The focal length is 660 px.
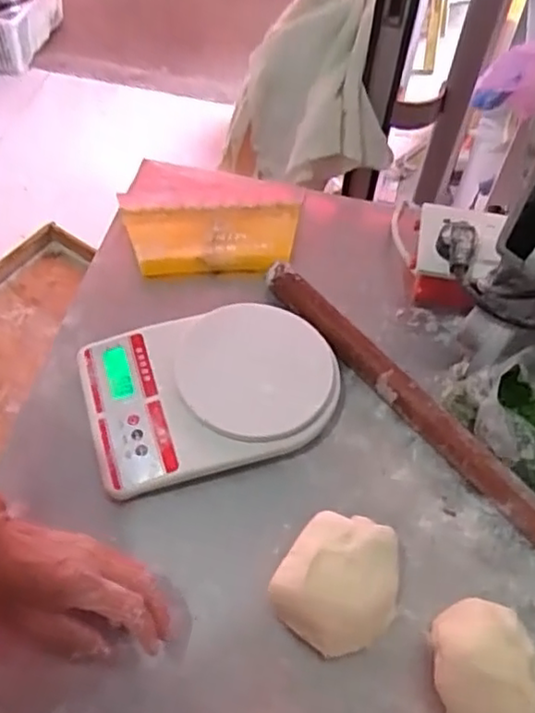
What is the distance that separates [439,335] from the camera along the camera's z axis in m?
0.647

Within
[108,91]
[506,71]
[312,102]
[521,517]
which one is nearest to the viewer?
[521,517]

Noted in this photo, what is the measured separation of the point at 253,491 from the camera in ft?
1.804

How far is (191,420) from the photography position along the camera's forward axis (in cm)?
55.0

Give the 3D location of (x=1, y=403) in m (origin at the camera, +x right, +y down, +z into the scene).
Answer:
(-0.418, 0.074, 1.023)

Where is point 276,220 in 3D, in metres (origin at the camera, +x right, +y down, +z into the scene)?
(0.009, -0.141, 0.701)

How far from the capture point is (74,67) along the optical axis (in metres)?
2.102

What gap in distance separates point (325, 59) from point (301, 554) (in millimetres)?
621

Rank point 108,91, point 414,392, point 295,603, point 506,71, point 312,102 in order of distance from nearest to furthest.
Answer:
point 295,603
point 414,392
point 312,102
point 506,71
point 108,91

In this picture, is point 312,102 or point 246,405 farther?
point 312,102

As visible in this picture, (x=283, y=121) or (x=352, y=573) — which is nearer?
(x=352, y=573)

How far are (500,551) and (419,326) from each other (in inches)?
8.98

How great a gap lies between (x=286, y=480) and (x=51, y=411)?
0.216m

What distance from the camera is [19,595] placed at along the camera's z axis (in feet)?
1.364

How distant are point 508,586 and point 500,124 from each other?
123.2cm

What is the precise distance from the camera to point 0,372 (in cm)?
104.1

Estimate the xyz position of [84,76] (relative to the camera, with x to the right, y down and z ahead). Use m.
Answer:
(-0.574, -0.874, 2.117)

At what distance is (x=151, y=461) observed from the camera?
53.5 centimetres

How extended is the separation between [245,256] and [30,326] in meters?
0.551

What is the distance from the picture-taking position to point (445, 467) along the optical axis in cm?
57.1

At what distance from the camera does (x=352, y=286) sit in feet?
2.275

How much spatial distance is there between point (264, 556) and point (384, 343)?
239 millimetres

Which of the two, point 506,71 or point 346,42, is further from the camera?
point 506,71
